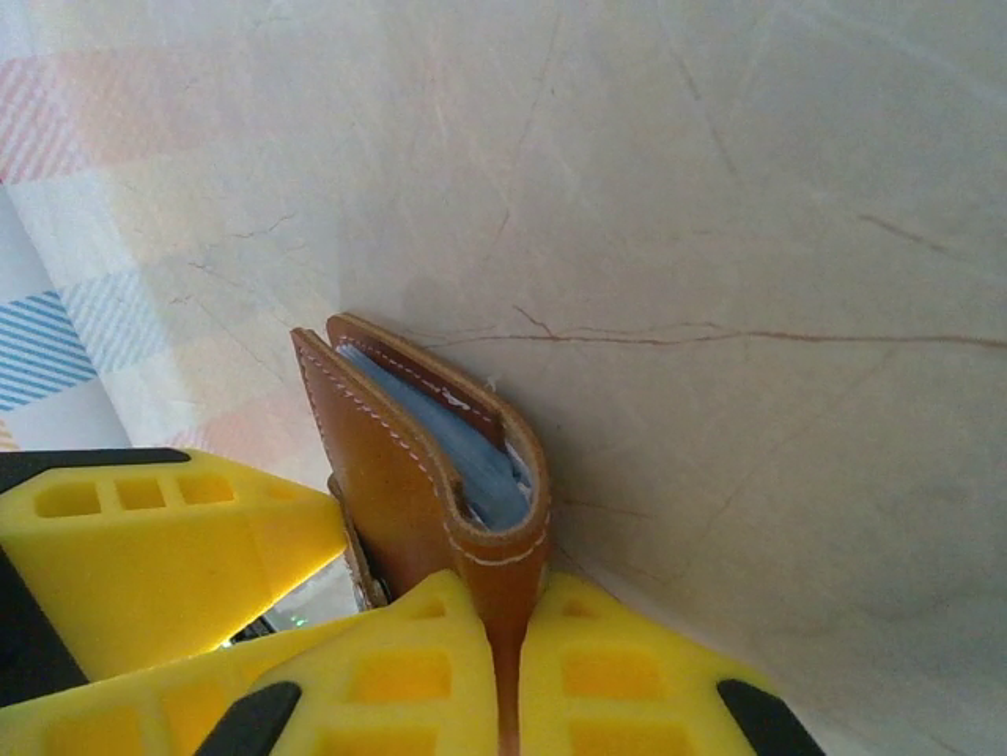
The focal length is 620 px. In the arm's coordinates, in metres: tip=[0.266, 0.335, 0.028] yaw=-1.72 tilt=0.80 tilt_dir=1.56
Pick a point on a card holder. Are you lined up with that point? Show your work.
Card holder: pixel (438, 481)
Where the gripper would land if lowered straight down: (580, 551)
Gap right in the image ≈ -0.010 m
Gap up in the image ≈ 0.023 m
Image right, in the arm's axes = (cos(yaw), sin(yaw)) = (cos(-1.72), sin(-1.72)) = (-0.149, -0.989)
Image up, in the arm's axes = (-sin(yaw), cos(yaw)) = (0.989, -0.149)
Move = gap right × image right + gap up × image up = -0.010 × (-0.149, -0.989) + 0.023 × (0.989, -0.149) = (0.024, 0.006) m
Target = tip + move = (0.266, 0.335) + (0.024, 0.006) = (0.290, 0.341) m
Distance to move = √(0.024² + 0.006²) = 0.025 m
Lined up (within 0.02 m)? 0.025 ≥ 0.02, so no
